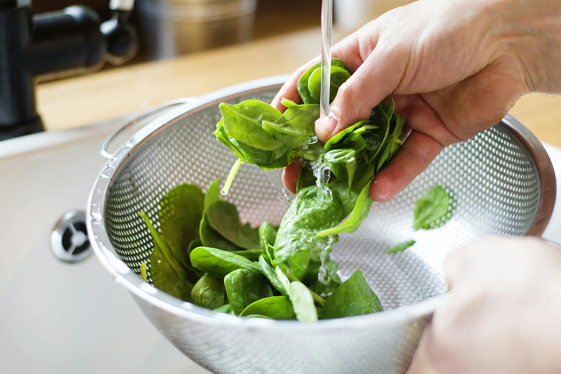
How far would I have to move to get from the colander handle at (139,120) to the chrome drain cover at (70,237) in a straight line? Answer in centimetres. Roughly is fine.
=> 9
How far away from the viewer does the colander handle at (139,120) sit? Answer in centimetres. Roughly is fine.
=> 50
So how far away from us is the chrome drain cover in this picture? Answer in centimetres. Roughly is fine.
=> 50
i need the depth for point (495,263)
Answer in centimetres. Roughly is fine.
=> 32
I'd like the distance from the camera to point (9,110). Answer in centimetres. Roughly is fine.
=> 51
